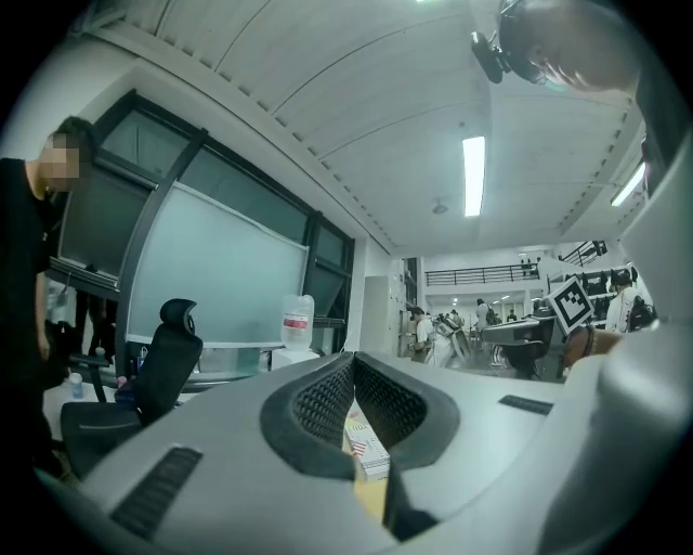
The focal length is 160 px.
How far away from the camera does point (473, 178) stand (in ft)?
3.997

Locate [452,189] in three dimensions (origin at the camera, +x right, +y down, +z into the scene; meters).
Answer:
(1.353, -1.137, 1.812)

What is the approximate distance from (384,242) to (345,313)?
1.672 meters

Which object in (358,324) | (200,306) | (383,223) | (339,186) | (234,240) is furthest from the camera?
(383,223)

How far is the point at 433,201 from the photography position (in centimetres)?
211.1

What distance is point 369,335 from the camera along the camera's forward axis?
2.287 meters

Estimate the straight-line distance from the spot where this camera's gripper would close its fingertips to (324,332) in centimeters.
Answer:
264.9

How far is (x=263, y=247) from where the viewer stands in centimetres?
158.3

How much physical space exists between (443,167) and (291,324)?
225.2 centimetres

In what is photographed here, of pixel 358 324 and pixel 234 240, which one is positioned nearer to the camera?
pixel 234 240

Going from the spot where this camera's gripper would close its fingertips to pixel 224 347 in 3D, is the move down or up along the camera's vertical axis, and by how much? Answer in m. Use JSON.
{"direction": "down", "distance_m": 0.579}

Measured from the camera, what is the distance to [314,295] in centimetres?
230.1

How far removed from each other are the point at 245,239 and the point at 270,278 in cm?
47.1

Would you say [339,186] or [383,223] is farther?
[383,223]

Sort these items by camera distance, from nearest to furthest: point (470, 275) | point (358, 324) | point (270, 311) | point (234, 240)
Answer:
point (234, 240) → point (270, 311) → point (358, 324) → point (470, 275)

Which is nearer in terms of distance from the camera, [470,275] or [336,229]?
[336,229]

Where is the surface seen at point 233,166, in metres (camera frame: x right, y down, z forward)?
(-1.203, -1.132, 1.307)

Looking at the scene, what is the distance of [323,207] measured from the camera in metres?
2.118

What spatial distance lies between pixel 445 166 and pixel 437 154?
196 millimetres

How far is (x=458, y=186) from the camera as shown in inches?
68.71

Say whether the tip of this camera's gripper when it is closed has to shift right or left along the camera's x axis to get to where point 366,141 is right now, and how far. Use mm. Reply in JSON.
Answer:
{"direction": "right", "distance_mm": 167}

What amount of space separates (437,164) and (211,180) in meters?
2.357

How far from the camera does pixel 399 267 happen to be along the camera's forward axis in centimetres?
421.1

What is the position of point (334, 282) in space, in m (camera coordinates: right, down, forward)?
(-0.242, 0.112, 2.586)

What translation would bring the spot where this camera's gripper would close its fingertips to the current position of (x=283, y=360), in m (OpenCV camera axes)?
(-0.509, 0.593, 1.004)

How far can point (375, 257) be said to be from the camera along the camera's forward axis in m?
3.010

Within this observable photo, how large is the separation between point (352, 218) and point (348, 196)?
0.323 m
